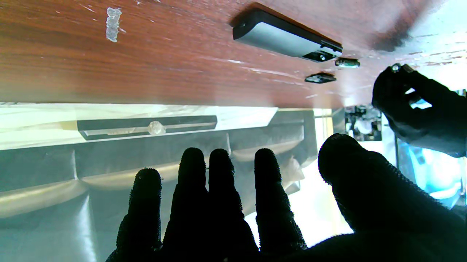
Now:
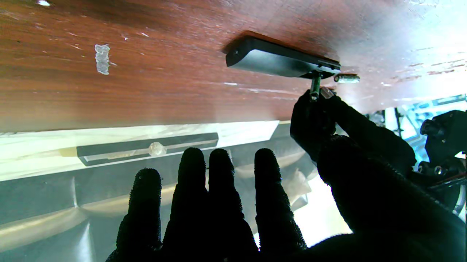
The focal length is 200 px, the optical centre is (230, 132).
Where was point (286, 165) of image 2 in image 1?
[281, 152]
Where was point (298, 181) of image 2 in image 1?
[292, 168]
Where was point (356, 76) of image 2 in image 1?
[357, 62]
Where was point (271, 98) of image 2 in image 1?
[272, 80]
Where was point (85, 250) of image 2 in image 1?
[85, 220]
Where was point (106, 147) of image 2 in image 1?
[106, 123]
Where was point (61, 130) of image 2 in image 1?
[61, 103]
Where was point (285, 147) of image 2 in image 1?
[282, 134]
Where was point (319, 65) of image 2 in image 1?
[321, 45]
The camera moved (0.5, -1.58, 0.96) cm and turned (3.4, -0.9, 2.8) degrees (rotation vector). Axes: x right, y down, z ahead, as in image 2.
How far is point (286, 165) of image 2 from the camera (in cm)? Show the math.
In image 1: (281, 152)
Lens distortion: small
Without the rotation = (281, 152) rotated by (-3.4, 0.9, -2.8) degrees = (286, 162)
Parallax in y = 162 - 165 = -3 px, too small to triangulate
Depth by eye: about 85.1 cm
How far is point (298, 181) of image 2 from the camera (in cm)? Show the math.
In image 1: (292, 168)
Lens distortion: small
Without the rotation = (292, 168) rotated by (-3.4, 0.9, -2.8) degrees = (298, 177)
Parallax in y = 177 - 181 = -4 px, too small to triangulate
Depth by eye: about 88.1 cm
